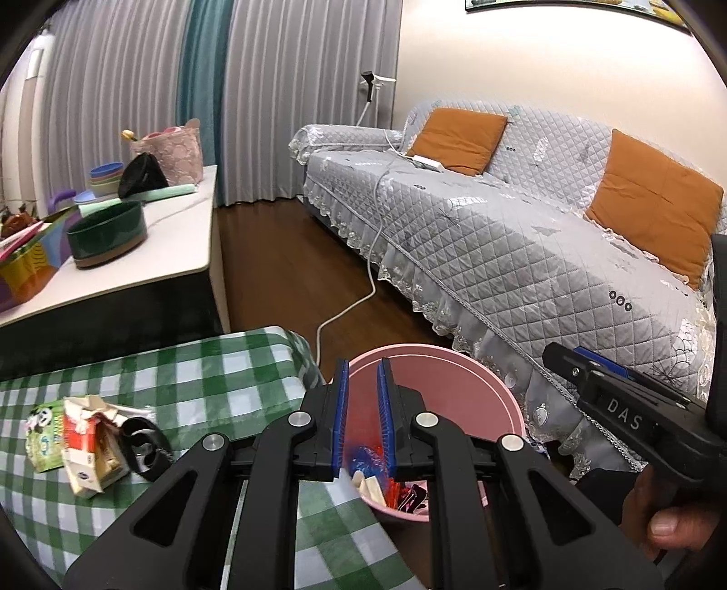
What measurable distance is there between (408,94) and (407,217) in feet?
5.469

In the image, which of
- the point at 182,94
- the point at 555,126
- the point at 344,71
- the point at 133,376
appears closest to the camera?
the point at 133,376

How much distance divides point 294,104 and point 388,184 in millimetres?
1484

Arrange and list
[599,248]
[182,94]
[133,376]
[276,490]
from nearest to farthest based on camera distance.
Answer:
[276,490]
[133,376]
[599,248]
[182,94]

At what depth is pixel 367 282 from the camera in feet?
3.585

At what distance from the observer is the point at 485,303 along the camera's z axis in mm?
582

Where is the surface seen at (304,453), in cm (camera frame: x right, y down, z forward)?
(-1.6, 4.3, 6.7)

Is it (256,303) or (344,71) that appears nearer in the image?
(256,303)

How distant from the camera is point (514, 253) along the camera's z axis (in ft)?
1.615

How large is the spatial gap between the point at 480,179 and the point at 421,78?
4.037 feet

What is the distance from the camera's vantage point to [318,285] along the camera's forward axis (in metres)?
1.058

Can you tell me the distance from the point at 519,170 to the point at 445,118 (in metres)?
0.520

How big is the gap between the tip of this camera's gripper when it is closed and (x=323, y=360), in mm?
631

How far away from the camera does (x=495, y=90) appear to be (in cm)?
109.1

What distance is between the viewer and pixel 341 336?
2.698 feet

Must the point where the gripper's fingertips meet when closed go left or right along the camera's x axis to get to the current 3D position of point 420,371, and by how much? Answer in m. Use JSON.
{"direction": "right", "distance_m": 0.085}

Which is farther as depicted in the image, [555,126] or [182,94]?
[182,94]

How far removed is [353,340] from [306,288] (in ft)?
1.073

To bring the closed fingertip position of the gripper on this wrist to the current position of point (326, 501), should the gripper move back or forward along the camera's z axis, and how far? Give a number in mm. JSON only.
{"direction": "forward", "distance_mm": 44}

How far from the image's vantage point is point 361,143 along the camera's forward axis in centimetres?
156.2

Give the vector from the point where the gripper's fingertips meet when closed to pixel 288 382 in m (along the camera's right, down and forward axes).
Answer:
(-0.079, 0.055, 0.145)

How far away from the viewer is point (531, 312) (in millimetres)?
474

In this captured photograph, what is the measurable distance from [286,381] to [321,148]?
1.518 m

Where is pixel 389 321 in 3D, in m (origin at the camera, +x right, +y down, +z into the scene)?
(0.082, 0.081, 0.896)

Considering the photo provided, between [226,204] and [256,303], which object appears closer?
[256,303]

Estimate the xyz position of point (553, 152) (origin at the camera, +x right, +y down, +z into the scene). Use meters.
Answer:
(0.803, -0.609, 0.865)

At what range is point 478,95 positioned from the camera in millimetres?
1196
